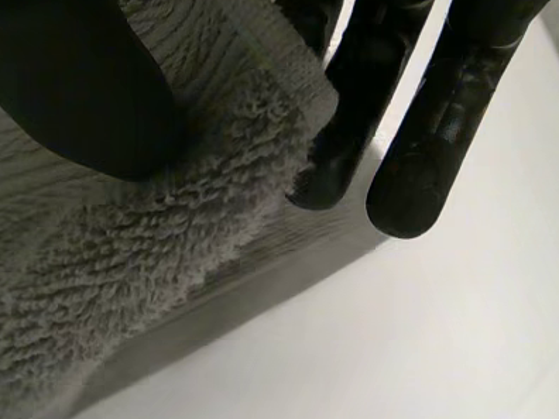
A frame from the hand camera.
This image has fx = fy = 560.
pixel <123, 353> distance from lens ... 0.189 meters
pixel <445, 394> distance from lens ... 0.298 meters
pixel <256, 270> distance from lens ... 0.238 meters
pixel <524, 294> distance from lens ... 0.386 meters
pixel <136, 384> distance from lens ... 0.189 meters
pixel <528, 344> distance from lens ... 0.369 meters
